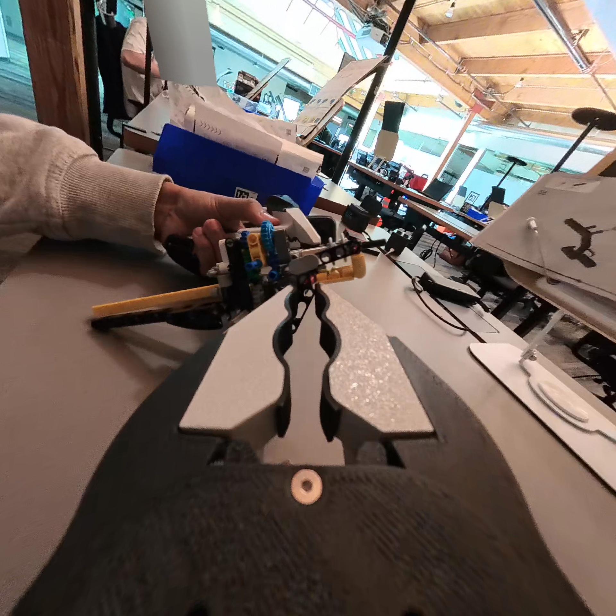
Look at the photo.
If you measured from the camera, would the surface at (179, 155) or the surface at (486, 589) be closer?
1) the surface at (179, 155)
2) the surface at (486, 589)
2
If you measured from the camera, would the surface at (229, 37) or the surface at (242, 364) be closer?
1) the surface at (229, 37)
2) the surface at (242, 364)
2
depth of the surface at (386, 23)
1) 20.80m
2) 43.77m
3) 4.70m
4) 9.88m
3
